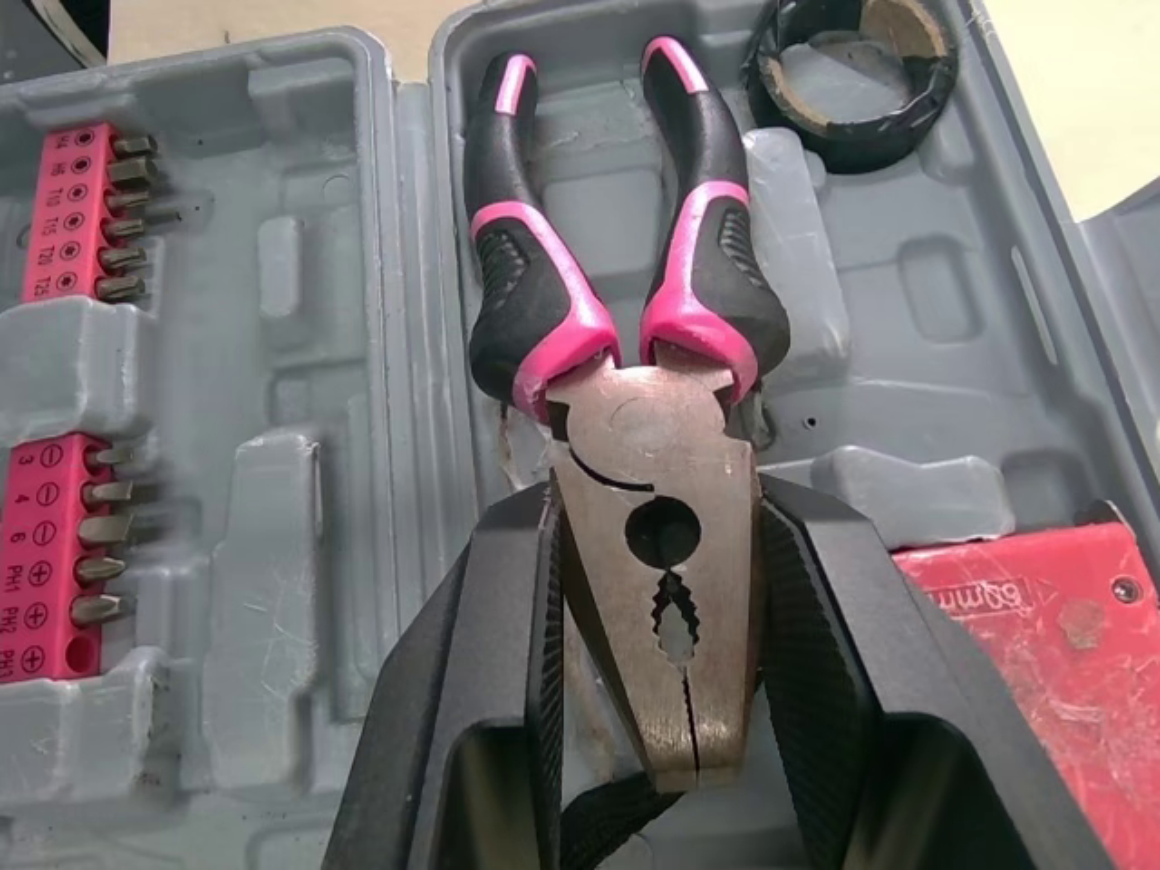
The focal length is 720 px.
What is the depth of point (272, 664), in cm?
12.4
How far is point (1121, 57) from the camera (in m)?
0.17
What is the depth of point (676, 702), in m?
0.08
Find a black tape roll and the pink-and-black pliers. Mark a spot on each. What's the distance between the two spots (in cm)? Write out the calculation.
Black tape roll: pixel (852, 145), depth ≈ 15.0 cm
Pink-and-black pliers: pixel (649, 475), depth ≈ 9.0 cm
Offset across the image ≈ 8.2 cm
Depth offset = 15.0 - 9.0 = 6.0 cm
Distance = √(offset across the image² + depth offset²) = √(8.2² + 6.0²) = 10.2 cm
